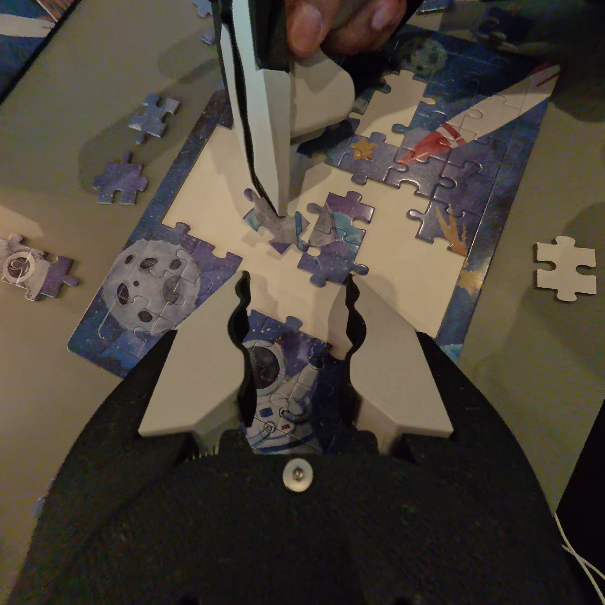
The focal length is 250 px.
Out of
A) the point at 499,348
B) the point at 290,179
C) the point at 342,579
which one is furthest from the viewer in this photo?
the point at 290,179

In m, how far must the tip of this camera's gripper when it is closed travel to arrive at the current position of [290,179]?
0.07

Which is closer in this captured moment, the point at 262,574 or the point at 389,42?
the point at 262,574

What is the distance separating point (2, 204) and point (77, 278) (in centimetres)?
8.6

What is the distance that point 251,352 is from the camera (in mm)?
150

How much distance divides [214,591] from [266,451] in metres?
0.11

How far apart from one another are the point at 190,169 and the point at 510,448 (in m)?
0.21

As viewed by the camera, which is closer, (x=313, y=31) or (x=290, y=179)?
(x=313, y=31)

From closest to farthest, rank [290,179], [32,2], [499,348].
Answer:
[499,348] < [290,179] < [32,2]

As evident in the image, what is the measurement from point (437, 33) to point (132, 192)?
24.3 centimetres

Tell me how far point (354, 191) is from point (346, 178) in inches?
0.42

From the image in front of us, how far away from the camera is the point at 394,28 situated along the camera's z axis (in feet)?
0.47

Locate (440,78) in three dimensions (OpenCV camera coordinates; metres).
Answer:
(0.095, -0.154, 0.175)

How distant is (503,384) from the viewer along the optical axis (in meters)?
0.14

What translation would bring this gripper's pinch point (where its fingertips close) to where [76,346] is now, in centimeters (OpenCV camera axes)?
(-14.1, 4.2, 0.5)

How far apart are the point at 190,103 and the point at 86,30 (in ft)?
0.39

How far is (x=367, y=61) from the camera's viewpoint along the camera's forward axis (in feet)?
0.59

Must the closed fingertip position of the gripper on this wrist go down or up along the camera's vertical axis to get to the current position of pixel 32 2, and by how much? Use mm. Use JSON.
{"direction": "up", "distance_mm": 211}

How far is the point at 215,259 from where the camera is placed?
162 millimetres

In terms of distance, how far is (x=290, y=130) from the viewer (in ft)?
0.43

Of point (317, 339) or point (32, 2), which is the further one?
point (32, 2)

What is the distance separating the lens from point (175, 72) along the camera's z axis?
191 mm

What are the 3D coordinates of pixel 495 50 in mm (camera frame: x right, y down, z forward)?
(134, -175, 176)

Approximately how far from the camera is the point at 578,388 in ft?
0.45

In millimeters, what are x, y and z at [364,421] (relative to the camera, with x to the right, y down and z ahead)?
(17, 33, 71)

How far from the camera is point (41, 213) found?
0.18 m

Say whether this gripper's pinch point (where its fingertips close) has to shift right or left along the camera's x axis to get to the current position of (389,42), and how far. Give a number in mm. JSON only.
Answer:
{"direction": "right", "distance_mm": 62}
